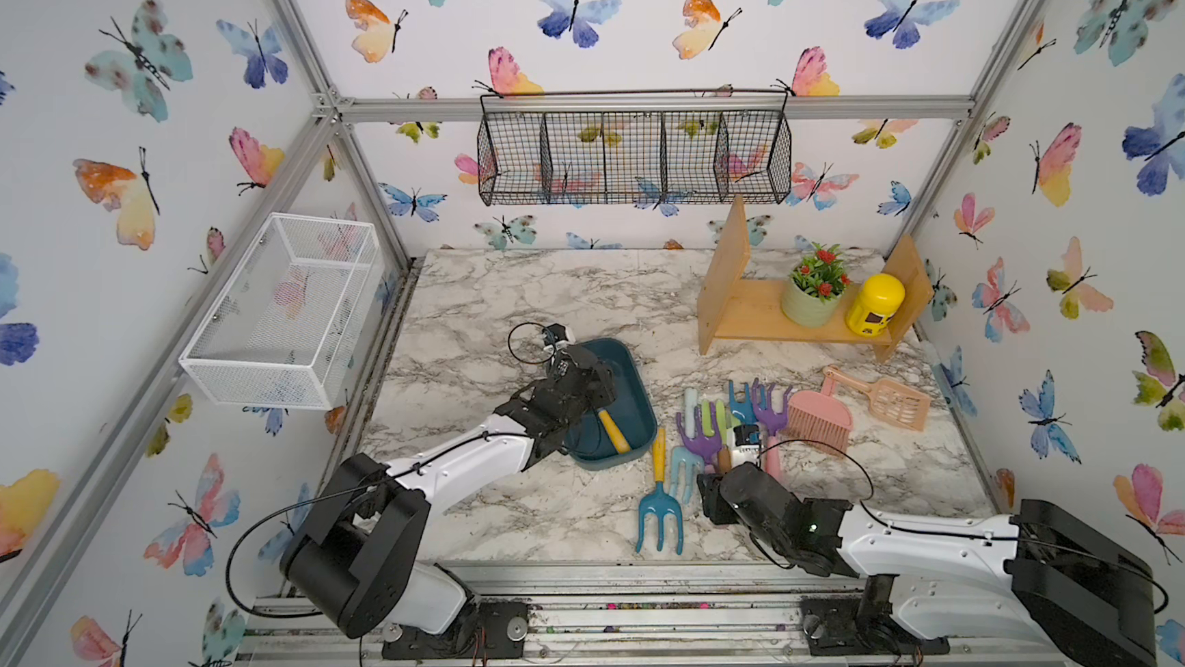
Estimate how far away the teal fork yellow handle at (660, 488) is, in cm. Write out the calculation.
Edge pixels: (660, 427), (660, 549)
Actual size ≈ 19.9 cm
Size in pixels = 549 - 427 = 122 px
Focal length ≈ 520 px
Distance from the camera = focal length · actual size / size in pixels = 520 · 19.9 / 122 = 84.8 cm
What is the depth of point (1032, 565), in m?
0.436
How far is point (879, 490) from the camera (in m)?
0.889
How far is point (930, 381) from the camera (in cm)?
102.2
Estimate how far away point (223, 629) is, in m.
0.712
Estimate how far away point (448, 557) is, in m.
0.823
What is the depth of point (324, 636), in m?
0.759
